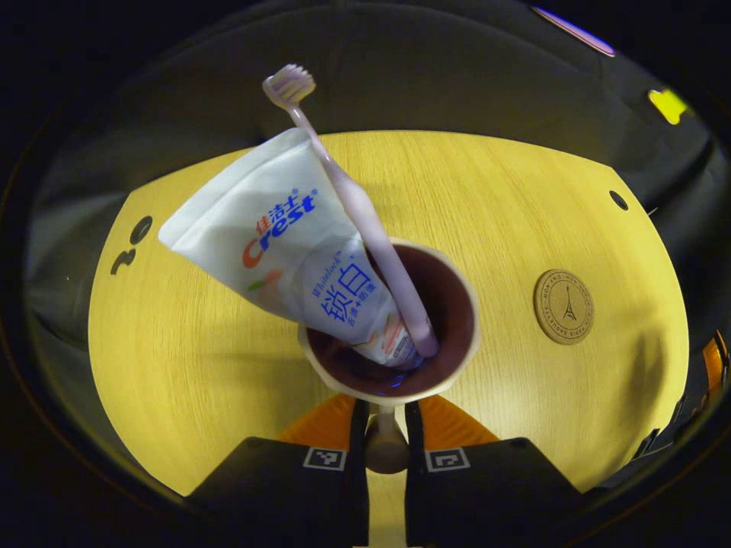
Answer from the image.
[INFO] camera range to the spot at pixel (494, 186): 257 mm
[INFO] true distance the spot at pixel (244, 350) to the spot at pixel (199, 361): 58 mm
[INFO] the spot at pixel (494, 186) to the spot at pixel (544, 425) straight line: 316 mm
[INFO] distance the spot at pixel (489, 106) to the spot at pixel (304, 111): 248 mm
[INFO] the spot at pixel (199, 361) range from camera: 180 mm
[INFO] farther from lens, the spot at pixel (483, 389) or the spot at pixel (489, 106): the spot at pixel (489, 106)
